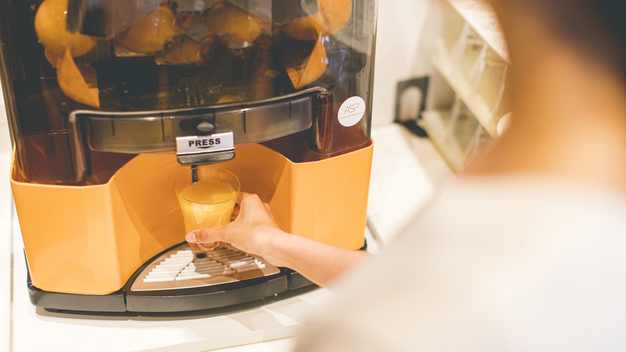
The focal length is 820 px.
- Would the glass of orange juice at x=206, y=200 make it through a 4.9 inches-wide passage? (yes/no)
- Yes
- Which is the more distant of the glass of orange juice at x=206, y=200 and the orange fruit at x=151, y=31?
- The glass of orange juice
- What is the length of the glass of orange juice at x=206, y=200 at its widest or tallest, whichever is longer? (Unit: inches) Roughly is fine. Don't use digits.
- Four inches
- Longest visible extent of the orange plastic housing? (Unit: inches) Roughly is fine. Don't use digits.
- Sixteen inches
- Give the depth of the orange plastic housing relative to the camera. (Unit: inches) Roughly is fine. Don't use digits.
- Thirty-nine inches
